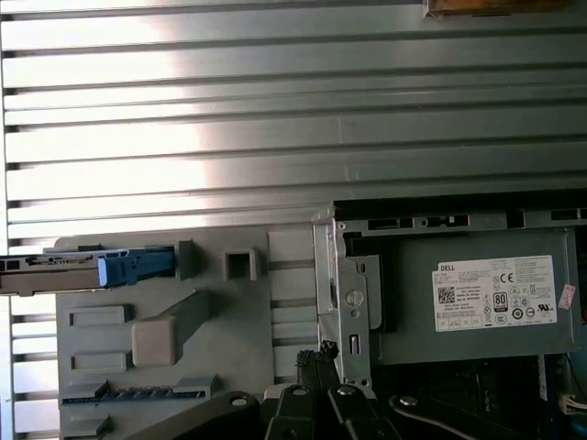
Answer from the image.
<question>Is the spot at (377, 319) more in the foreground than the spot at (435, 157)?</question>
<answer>yes</answer>
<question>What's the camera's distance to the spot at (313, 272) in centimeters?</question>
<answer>37.7 centimetres</answer>
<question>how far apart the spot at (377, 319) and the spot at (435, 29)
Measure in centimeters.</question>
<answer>33.6 centimetres</answer>
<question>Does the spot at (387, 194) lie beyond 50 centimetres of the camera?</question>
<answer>no</answer>
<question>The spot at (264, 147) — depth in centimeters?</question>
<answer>38.0 centimetres</answer>
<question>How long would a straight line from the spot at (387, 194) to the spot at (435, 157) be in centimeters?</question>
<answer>6.6 centimetres</answer>
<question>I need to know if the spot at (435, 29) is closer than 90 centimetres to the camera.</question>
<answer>yes</answer>
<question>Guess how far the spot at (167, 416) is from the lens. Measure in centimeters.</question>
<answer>35.8 centimetres</answer>
